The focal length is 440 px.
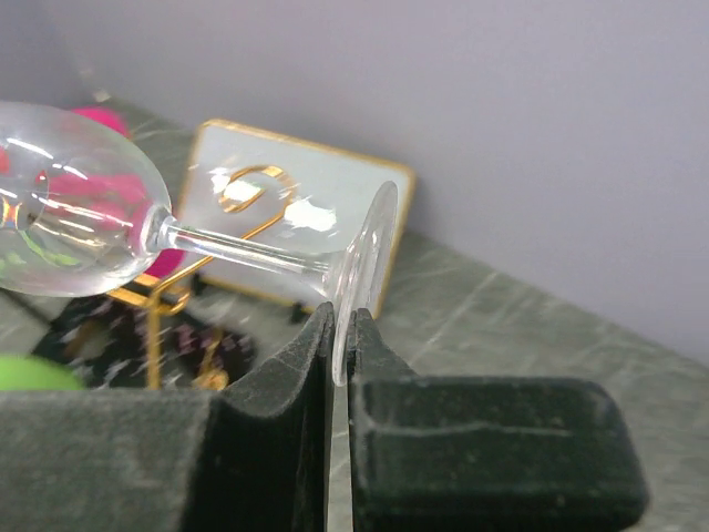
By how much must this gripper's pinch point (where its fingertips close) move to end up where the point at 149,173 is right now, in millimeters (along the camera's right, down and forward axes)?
(-76, -50, 11)

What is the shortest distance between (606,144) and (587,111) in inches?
1.55

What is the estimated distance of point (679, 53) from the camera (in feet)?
1.070

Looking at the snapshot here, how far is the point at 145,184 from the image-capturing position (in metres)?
0.157

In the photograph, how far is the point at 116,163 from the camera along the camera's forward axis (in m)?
0.151

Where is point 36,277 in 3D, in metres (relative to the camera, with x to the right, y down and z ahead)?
(-0.112, 0.005, 0.147)

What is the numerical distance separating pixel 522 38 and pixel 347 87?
0.217 m

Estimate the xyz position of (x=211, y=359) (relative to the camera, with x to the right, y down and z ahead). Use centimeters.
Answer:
(-18.8, 12.0, 53.7)

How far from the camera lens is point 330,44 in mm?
491

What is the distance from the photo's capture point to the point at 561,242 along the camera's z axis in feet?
1.772

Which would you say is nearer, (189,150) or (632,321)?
(632,321)

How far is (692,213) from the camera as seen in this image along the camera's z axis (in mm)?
416

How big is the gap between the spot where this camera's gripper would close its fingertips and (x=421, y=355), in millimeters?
440

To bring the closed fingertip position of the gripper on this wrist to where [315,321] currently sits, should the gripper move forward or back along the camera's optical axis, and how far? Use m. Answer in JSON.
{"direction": "back", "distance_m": 0.027}

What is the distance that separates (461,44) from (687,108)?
0.654ft

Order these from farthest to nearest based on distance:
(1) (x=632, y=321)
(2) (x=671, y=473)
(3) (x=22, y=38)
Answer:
(3) (x=22, y=38) > (1) (x=632, y=321) > (2) (x=671, y=473)

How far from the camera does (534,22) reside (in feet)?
1.194

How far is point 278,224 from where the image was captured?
1.883ft

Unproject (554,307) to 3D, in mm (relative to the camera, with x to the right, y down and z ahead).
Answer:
(270, 63, 612)

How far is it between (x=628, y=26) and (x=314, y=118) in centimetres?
38.1

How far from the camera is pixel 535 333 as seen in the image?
1.940 feet

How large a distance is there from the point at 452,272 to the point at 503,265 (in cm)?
7.3

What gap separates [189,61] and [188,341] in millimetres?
407

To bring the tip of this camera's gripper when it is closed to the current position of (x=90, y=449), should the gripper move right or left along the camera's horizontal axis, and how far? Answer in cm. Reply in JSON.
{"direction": "left", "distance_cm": 1.6}

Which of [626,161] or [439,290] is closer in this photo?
[626,161]

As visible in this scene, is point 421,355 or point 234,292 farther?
point 234,292

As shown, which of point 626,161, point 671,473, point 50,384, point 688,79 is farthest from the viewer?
point 671,473
